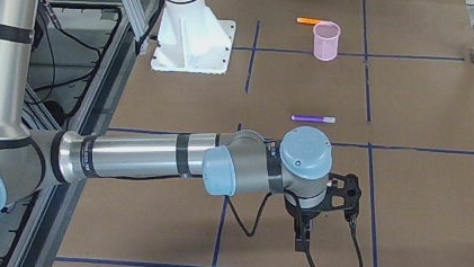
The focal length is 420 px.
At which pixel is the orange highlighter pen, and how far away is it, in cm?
(300, 19), 157.3 cm
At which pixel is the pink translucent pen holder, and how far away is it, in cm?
(325, 38), 139.5 cm
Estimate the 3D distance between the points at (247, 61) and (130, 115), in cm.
43.0
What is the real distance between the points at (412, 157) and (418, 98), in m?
0.236
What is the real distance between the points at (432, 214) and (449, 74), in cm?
55.0
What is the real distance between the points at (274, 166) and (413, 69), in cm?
99.2
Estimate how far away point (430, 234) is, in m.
1.081
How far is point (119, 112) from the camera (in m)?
1.312
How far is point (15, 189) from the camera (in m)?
0.621
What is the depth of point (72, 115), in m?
2.248
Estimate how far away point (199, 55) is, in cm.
144.2
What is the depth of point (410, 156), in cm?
122.5
